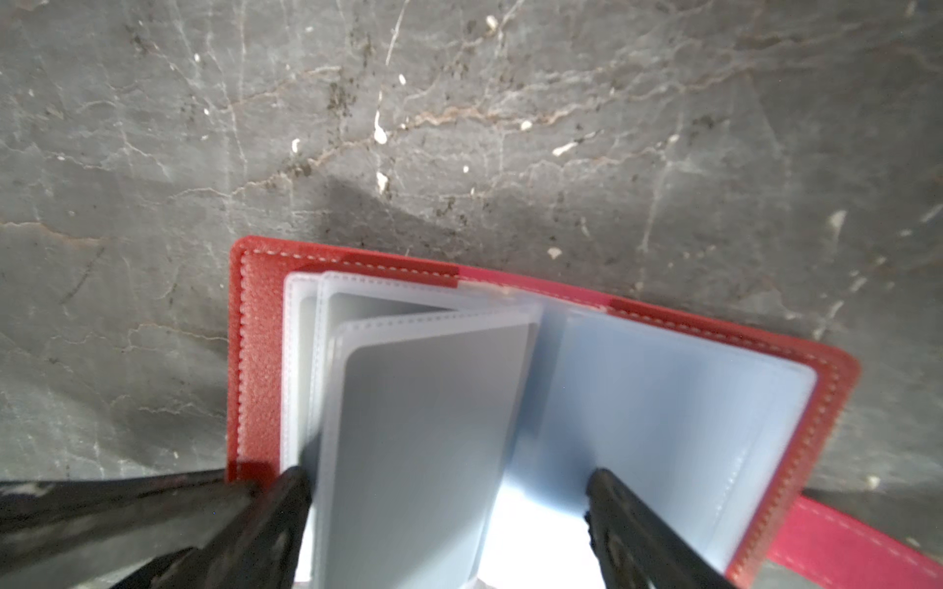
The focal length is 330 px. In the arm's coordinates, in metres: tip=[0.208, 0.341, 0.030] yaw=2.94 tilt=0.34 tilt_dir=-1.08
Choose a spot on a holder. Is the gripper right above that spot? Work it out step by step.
Holder: at (261, 357)
Spot straight below the gripper: (461, 438)
Gap right in the image ≈ -0.050 m
Gap up in the image ≈ 0.035 m
Image right, in the arm's axes = (cos(yaw), sin(yaw)) = (cos(2.94), sin(2.94)) = (-0.980, 0.200)
Image up, in the arm's axes = (-sin(yaw), cos(yaw)) = (-0.200, -0.980)
Move = gap right * image right + gap up * image up = -0.050 * (-0.980, 0.200) + 0.035 * (-0.200, -0.980) = (0.042, -0.044) m
Target = tip + move = (0.208, 0.341) + (0.042, -0.044) = (0.250, 0.297) m
Length of the move = sqrt(0.042^2 + (-0.044)^2) = 0.061 m
Lined up (within 0.02 m)? 0.061 >= 0.02, so no
